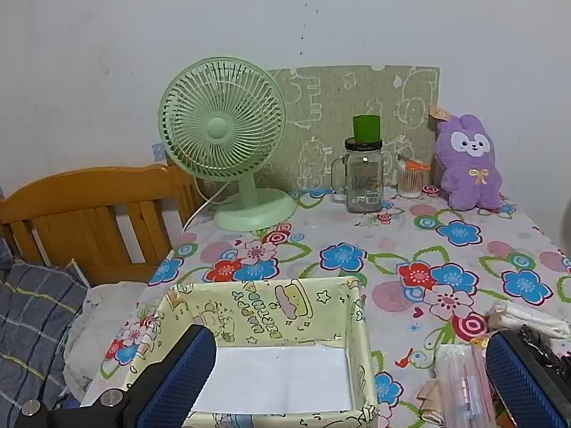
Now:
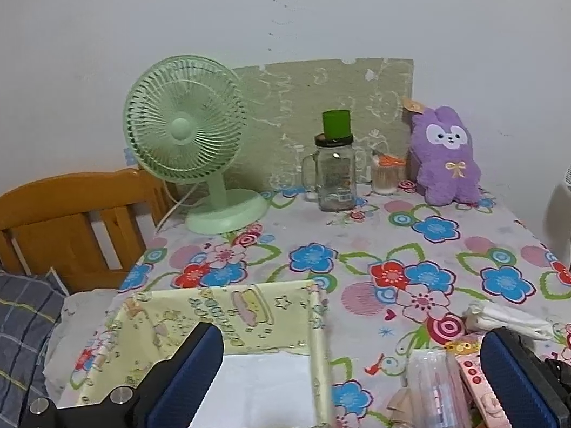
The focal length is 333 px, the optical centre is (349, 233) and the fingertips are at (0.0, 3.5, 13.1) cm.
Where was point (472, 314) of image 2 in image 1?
[496, 312]
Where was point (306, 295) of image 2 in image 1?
[346, 291]
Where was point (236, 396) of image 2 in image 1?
[274, 385]
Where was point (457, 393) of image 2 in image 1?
[483, 384]
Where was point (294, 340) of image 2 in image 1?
[330, 333]
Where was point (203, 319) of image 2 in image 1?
[243, 311]
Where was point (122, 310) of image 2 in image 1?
[164, 301]
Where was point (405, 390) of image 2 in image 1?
[434, 381]
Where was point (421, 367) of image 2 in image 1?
[450, 359]
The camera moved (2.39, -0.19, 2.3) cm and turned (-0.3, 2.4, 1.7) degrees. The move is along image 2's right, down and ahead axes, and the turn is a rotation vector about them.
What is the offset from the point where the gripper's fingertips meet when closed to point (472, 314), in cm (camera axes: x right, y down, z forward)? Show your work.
Match in image 1: (496, 312)
Lens distortion: too large to triangulate
Depth by eye ≈ 32.4 cm
Right of the camera ≈ 12.9 cm
Down from the camera ≈ 8.4 cm
Offset = (right, down, depth) - fingertips = (12.9, 8.4, 32.4) - (0.0, 3.5, 13.1) = (12.9, 4.9, 19.3) cm
Between the fingers? no
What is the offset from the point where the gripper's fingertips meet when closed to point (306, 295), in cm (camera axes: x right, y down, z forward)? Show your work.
Match in image 1: (346, 291)
Lens distortion: small
With the camera's turn undone = (346, 291) rotated by (0.3, -2.4, -1.7) degrees = (334, 290)
Disparity in x = 334 - 306 = 28 px
Pixels from centre = 334 - 349 = -15 px
Depth = (focal length · move right - pixels from centre · move ahead) / disparity = (333 · 2.39 - (-15) · 2.3) / 28 = (795.87 - (-34.5)) / 28 = 830.37 / 28 = 29.7 cm
Right of the camera = (x - centre x) · depth / focal length = (306 - 349) · 29.7 / 333 = -3.8 cm
Down from the camera = (y - centre y) · depth / focal length = (295 - 233) · 29.7 / 333 = 5.5 cm
Offset = (right, down, depth) - fingertips = (-3.8, 5.5, 29.7) - (0.0, 3.5, 13.1) = (-3.8, 2.0, 16.6) cm
Between the fingers? no
